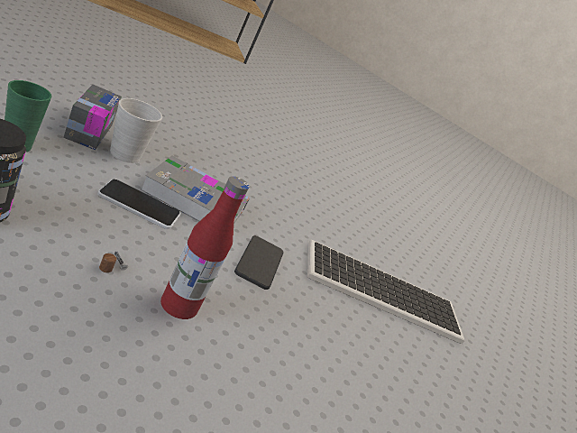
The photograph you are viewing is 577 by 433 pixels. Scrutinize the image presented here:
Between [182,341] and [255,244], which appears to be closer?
[182,341]

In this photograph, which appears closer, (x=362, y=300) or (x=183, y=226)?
(x=183, y=226)

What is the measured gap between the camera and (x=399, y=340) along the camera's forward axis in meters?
1.01

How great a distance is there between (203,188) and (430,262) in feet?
2.09

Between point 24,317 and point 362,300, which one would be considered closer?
point 24,317

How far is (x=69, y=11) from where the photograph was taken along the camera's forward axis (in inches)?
66.10

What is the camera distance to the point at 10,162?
28.43 inches

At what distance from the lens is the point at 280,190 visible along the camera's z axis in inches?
51.51

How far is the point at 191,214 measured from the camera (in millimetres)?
1028

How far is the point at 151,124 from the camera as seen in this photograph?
1.04 metres

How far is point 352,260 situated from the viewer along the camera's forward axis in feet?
3.77

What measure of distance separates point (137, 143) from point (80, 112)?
120 mm

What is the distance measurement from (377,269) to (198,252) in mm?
540

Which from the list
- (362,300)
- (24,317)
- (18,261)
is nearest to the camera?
(24,317)

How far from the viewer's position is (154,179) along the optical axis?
3.322 ft

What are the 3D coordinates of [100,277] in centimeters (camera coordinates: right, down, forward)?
(-27.8, 9.0, 78.6)

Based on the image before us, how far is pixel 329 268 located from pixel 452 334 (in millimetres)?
287

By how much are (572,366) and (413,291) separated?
44.6cm

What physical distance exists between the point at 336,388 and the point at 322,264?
302mm

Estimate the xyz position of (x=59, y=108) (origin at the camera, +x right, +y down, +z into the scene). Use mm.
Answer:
(-493, -231, 1141)

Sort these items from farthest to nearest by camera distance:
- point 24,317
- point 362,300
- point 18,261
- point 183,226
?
point 362,300 → point 183,226 → point 18,261 → point 24,317

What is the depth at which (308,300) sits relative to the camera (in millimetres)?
979

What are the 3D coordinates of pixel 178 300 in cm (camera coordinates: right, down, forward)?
(-16.0, 12.3, 77.4)
